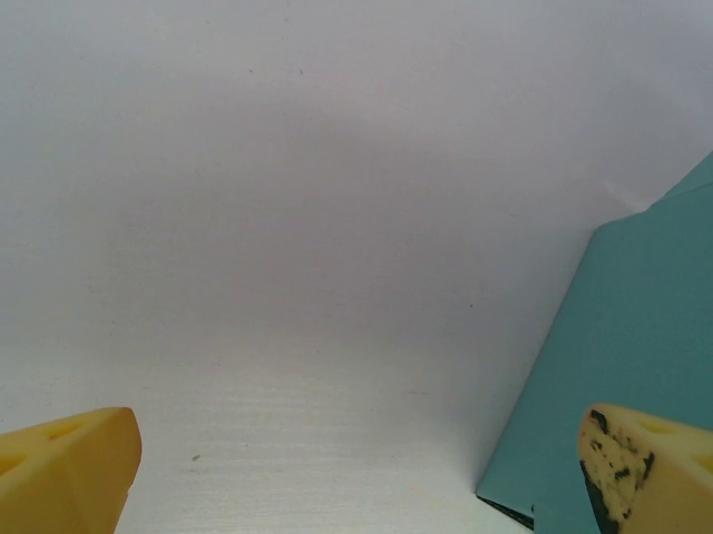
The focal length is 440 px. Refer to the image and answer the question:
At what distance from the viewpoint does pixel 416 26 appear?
0.200 m

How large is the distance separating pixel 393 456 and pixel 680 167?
240 mm

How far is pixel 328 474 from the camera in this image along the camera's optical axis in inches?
6.35

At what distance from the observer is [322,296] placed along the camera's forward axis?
0.169 meters

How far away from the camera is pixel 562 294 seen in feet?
0.698

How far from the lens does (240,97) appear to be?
0.166 meters

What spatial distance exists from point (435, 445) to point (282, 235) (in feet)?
0.345

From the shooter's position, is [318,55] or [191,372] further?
[318,55]

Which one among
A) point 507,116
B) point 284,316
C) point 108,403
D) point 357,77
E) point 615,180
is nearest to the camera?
point 108,403

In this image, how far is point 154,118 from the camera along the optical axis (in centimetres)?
15.4

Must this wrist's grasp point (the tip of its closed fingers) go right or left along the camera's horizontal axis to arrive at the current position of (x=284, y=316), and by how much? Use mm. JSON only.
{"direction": "left", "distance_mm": 27}

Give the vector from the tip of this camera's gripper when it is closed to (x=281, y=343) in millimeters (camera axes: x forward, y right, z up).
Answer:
(68, -28, 7)

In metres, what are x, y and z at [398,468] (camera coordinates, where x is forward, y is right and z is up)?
(0.172, 0.018, -0.080)

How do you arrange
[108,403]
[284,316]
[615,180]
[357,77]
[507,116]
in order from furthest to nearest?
[615,180] > [507,116] > [357,77] > [284,316] > [108,403]

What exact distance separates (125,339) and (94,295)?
0.018m

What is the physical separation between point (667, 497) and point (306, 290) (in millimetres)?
122

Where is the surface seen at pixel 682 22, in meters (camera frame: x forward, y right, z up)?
(0.276, 0.210, 0.156)

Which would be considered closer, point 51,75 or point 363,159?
point 51,75

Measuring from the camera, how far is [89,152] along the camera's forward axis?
0.145 metres

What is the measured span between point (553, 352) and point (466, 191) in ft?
0.268

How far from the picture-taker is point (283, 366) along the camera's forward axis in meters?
0.160

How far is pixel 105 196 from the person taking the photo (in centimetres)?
14.5

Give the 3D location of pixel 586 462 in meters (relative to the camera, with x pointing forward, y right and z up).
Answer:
(0.091, 0.049, -0.041)

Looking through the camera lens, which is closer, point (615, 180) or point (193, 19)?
point (193, 19)

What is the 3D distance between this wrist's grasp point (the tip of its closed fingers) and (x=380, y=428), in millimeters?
83

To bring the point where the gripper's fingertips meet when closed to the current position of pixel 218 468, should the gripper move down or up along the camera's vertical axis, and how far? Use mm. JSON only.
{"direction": "down", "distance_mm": 34}
